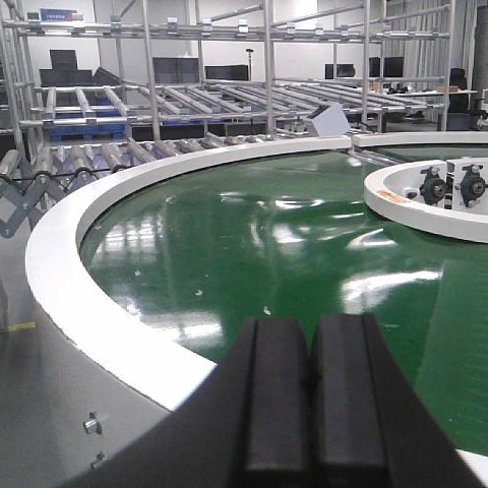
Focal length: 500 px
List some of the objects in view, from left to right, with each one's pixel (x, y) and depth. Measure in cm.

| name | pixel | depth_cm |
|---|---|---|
| black metal valve | [433, 189] | 118.8 |
| black metal valve | [473, 186] | 122.9 |

